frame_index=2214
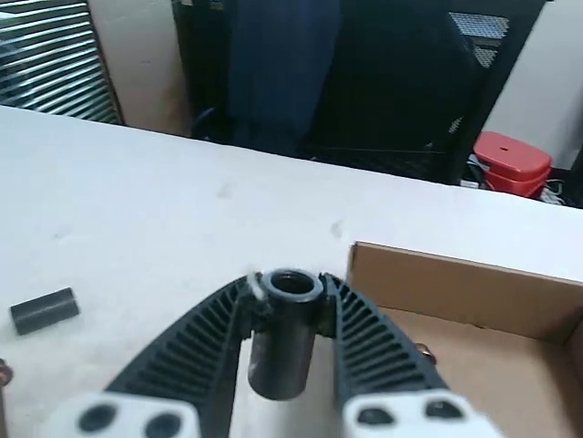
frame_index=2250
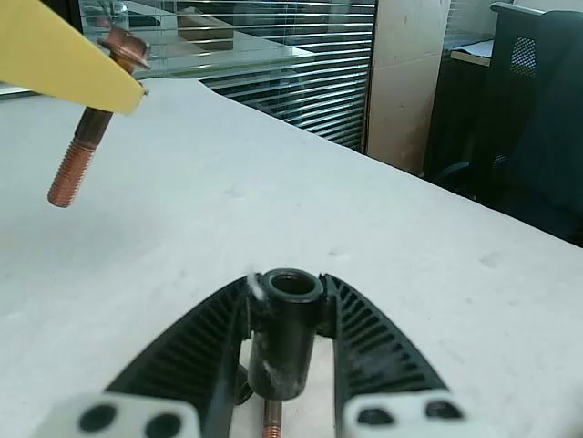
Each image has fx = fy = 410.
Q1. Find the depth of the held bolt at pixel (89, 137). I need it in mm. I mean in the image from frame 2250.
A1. ~166 millimetres

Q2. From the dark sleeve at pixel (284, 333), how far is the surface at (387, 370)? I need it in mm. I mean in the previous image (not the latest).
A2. ~40 millimetres

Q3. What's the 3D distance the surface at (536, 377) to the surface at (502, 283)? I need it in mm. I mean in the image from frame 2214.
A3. ~72 millimetres

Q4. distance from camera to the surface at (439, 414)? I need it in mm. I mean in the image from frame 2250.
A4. ~75 millimetres

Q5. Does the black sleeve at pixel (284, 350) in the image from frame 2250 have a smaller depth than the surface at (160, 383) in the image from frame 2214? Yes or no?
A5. No

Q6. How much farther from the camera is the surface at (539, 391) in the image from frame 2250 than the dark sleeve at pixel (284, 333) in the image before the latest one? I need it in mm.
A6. 137 millimetres

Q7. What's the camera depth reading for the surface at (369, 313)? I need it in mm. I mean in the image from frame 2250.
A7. ~113 millimetres

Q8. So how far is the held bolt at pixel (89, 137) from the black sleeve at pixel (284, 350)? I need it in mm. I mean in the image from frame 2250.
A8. ~116 millimetres

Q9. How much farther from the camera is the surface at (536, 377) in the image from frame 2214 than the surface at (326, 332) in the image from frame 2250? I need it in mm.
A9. 180 millimetres

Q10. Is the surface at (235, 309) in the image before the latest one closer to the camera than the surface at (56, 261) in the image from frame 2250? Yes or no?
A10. Yes

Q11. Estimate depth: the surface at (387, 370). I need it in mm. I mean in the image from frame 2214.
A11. ~89 millimetres

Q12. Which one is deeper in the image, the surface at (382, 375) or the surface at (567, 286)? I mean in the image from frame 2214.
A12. The surface at (567, 286)

